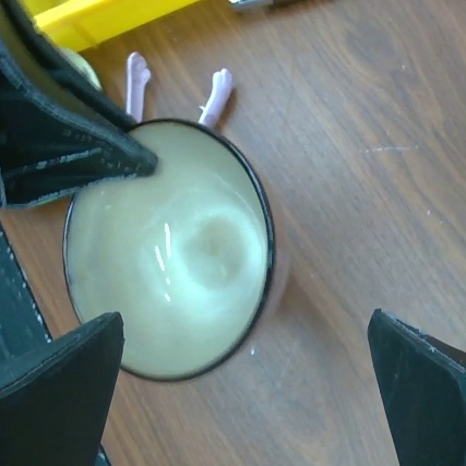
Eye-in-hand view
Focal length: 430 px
Rotating the image by a half turn, which half holds the plastic bin at (76, 24), right or left?
right

If the plastic bin at (76, 24) gets towed away from the middle of the image, which side goes last, left or right?
right

